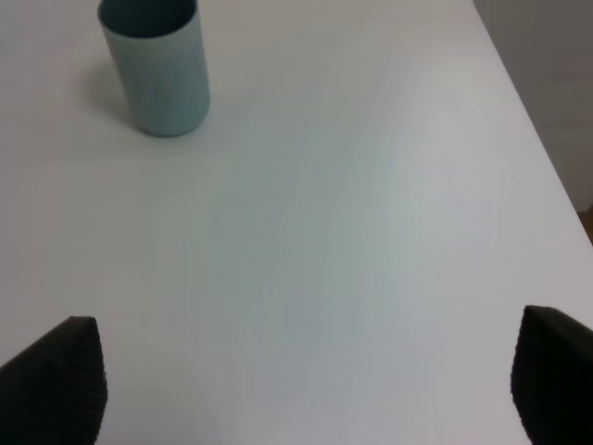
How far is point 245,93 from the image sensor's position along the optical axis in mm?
517

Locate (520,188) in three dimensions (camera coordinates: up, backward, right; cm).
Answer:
(2.8, -46.3, 18.0)

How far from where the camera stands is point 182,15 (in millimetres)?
441

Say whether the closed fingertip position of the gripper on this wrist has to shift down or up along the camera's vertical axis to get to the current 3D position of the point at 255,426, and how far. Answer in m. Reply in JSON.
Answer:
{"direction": "down", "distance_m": 0.090}

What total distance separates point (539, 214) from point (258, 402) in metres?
0.26

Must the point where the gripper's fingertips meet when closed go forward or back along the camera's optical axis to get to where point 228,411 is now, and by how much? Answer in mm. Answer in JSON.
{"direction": "forward", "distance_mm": 218}

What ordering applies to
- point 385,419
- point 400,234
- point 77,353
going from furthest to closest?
point 400,234, point 385,419, point 77,353

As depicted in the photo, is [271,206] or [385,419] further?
[271,206]

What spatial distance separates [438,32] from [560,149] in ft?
1.96

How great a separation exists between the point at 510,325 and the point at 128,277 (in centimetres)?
26.2

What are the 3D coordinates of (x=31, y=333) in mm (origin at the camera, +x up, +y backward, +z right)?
(-70, -360, -169)

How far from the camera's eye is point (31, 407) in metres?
0.09

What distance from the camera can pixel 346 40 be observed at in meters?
0.57

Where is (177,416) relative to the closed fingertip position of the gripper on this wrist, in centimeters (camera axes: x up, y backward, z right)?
(-8.4, -21.4, -7.4)

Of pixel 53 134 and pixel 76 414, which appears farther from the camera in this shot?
pixel 53 134

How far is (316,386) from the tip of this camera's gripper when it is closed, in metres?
0.24

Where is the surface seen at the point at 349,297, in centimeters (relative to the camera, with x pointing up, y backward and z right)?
(-5.1, -39.2, 3.6)

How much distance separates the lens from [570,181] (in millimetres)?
1168

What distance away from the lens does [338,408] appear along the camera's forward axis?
344 millimetres

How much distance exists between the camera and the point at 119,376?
0.35 metres

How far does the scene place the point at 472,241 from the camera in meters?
0.43

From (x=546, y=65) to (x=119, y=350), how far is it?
2.654ft

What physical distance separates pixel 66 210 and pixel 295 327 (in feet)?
0.63

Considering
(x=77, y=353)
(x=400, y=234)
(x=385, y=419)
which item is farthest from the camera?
(x=400, y=234)

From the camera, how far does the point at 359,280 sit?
0.40m

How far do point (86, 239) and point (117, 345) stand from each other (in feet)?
0.29

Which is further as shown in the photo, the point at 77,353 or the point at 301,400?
the point at 301,400
